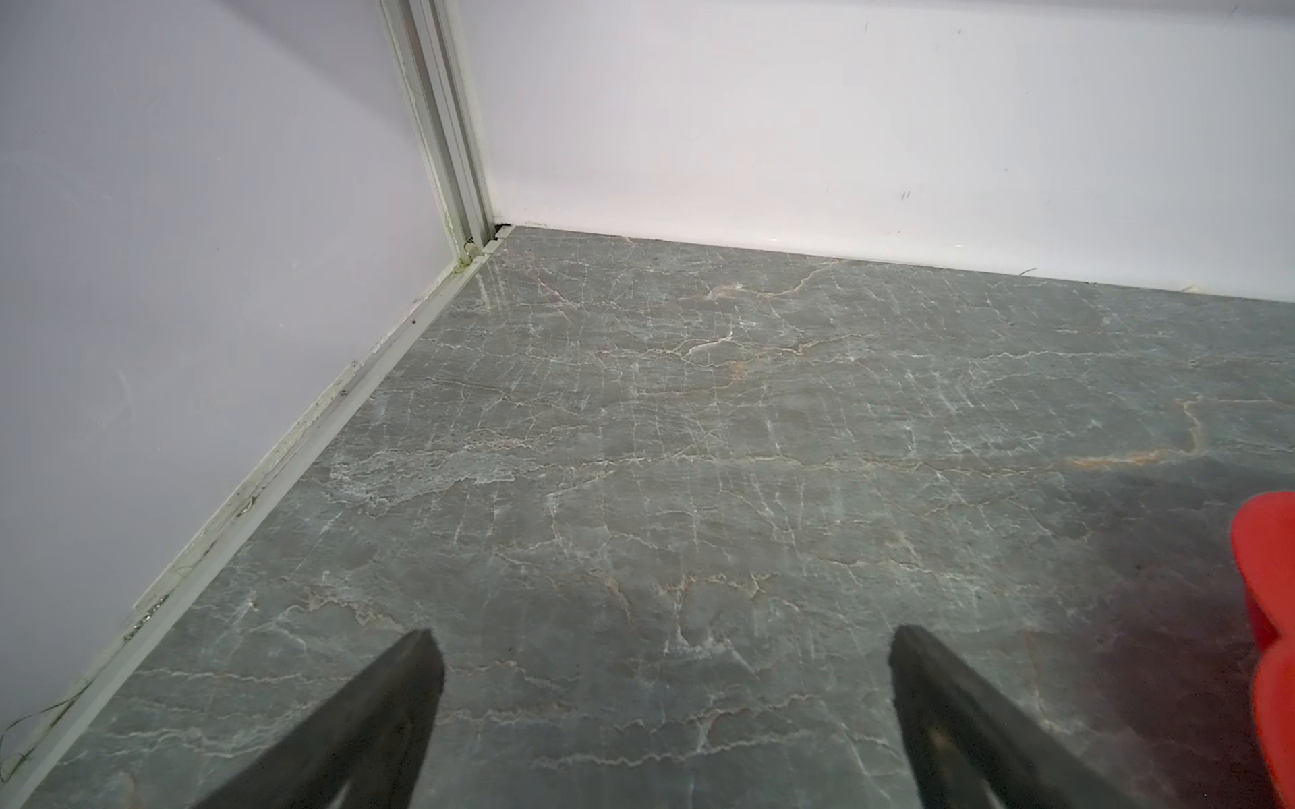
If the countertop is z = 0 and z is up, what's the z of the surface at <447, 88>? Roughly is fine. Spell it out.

Four inches.

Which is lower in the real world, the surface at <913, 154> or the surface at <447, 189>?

The surface at <447, 189>.

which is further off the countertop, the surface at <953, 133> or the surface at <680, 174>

The surface at <953, 133>.

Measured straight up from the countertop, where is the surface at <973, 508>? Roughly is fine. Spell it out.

Zero inches.

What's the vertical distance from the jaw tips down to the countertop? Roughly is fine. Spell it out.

Four inches.

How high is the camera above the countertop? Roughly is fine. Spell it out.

Eight inches.

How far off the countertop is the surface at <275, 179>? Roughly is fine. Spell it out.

Four inches.

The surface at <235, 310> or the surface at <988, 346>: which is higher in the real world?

The surface at <235, 310>.

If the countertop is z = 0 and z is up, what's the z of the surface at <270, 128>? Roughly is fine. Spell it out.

Four inches.

